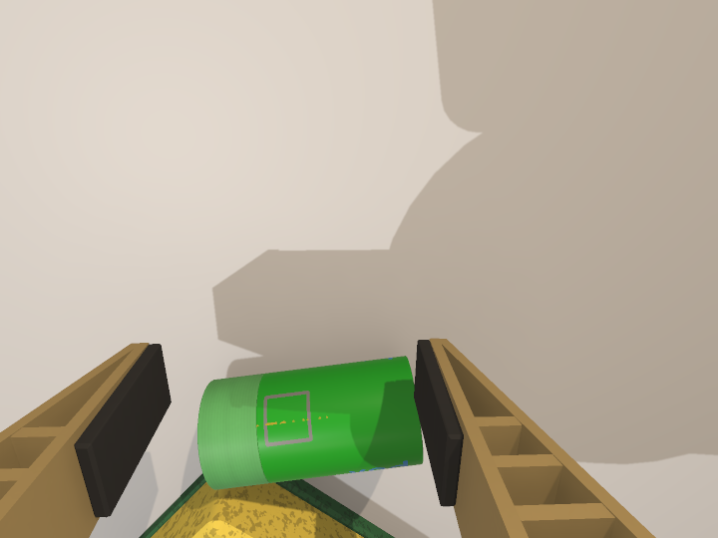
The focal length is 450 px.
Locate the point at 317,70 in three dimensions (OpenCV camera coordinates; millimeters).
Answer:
(-9, -42, 96)

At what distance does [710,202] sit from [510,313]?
0.179 ft

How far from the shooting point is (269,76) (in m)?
0.096

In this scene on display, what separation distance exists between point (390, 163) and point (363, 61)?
22mm

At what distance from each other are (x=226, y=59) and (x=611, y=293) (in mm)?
109

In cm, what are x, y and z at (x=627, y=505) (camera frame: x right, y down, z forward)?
(8.7, 7.7, 14.6)

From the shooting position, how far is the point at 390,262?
0.112 meters

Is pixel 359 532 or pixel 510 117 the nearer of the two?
pixel 510 117

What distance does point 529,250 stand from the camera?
0.112 meters

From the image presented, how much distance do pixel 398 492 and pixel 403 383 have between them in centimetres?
5.7

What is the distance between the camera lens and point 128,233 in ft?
0.349

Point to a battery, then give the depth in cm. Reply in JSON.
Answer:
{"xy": [309, 423], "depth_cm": 10.0}

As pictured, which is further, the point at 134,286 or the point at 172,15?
the point at 134,286

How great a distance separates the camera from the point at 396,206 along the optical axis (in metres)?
0.107

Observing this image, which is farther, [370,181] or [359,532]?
[359,532]

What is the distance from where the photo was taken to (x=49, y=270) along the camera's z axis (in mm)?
109

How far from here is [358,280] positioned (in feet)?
0.372

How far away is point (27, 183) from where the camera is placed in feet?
0.333
